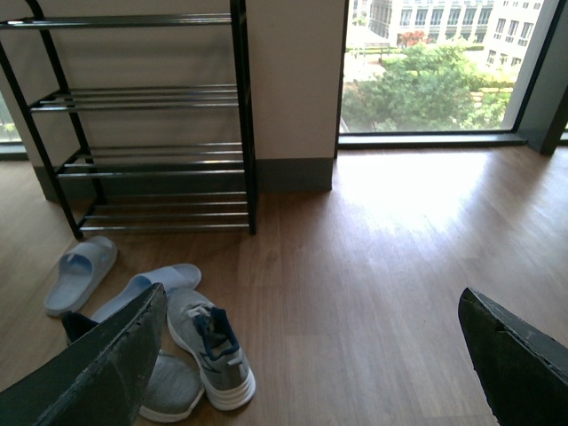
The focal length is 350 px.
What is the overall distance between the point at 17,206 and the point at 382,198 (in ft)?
3.879

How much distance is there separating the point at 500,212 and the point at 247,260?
0.799m

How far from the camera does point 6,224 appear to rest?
1039mm

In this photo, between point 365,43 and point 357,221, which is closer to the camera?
point 357,221

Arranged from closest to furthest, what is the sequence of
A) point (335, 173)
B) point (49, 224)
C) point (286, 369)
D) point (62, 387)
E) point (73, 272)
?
point (62, 387) → point (286, 369) → point (73, 272) → point (49, 224) → point (335, 173)

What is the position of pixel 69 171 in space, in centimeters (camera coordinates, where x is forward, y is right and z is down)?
(106.5, -65.2, -13.9)

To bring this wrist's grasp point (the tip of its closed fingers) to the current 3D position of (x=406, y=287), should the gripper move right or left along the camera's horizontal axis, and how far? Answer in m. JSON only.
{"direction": "right", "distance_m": 0.276}

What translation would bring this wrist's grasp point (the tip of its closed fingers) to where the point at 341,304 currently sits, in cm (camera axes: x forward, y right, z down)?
(68.1, 11.8, 17.1)

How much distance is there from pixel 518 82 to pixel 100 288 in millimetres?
1719

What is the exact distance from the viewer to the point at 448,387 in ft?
2.031

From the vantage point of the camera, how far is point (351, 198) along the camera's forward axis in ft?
3.823

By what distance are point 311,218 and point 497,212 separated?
22.88 inches

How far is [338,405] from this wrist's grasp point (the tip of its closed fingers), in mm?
586

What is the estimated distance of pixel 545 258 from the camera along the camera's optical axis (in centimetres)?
90.7

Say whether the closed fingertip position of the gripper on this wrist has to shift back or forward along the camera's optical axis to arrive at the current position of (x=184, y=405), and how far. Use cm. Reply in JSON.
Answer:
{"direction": "forward", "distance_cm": 46.3}

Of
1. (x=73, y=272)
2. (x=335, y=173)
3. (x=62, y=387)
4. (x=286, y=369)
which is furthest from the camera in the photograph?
(x=335, y=173)

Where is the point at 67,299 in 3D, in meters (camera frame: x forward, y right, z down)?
(0.758, -0.470, 0.178)

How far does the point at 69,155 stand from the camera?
1111 mm

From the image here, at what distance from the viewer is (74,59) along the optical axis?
0.911 m

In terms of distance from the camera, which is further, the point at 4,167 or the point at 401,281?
the point at 4,167

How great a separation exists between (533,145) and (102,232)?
167.9cm

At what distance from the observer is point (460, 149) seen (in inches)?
59.14

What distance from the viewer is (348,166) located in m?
1.367

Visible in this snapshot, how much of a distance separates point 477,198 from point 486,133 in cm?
57.6

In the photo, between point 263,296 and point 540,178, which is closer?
point 263,296

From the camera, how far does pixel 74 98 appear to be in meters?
0.955

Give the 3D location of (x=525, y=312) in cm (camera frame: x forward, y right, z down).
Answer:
(75.5, 52.1, 20.6)
